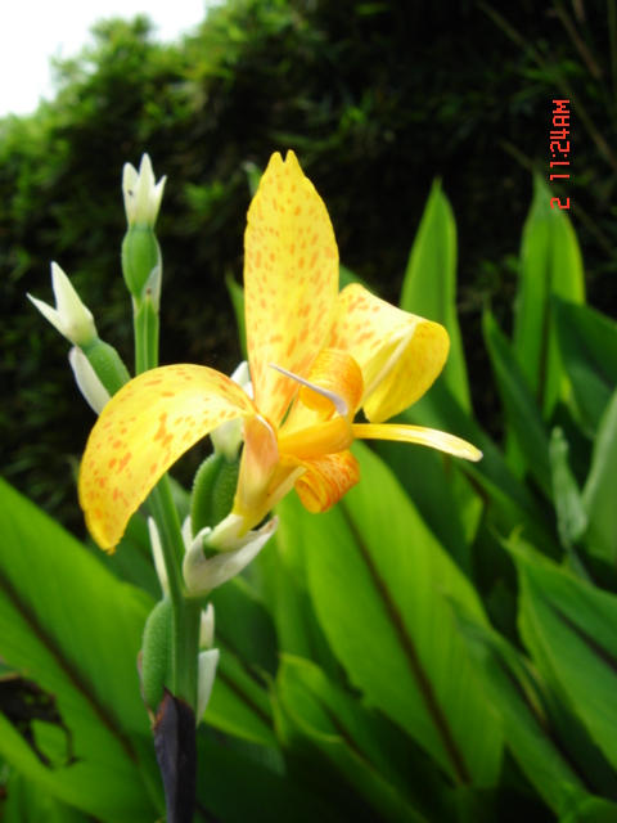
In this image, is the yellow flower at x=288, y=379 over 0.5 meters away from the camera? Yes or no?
No.

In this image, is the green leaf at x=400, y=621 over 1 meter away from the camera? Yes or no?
No.

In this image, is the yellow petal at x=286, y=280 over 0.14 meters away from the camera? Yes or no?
Yes.

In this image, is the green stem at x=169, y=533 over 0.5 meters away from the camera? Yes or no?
No.

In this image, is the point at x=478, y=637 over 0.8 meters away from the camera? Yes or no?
No.

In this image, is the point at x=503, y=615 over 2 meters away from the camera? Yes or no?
No.

